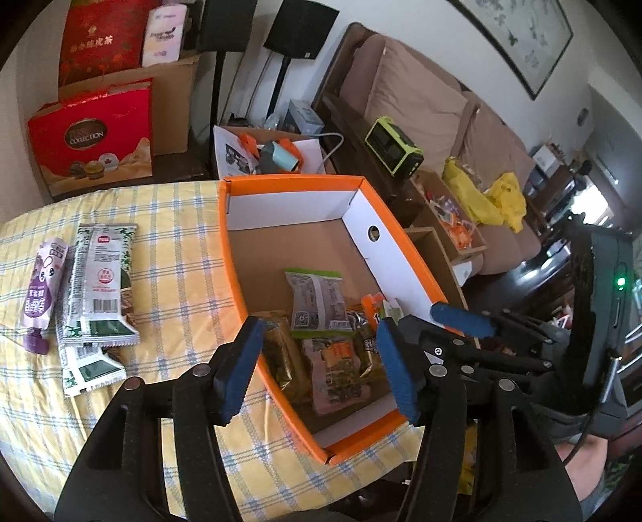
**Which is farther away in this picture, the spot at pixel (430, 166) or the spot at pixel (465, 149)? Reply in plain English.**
That would be the spot at pixel (465, 149).

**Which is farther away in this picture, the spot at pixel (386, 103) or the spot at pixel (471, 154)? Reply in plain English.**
That would be the spot at pixel (471, 154).

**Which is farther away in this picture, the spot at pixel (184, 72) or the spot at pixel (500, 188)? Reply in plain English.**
That would be the spot at pixel (500, 188).

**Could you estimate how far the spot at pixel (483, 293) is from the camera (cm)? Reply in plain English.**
About 131 cm.

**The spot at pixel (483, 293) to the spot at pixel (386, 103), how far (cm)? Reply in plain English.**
Roughly 125 cm in a straight line.

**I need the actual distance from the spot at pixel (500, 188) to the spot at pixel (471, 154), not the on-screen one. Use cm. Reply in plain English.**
About 33 cm, straight-line.

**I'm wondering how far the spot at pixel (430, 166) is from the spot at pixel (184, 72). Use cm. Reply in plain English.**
Approximately 93 cm.

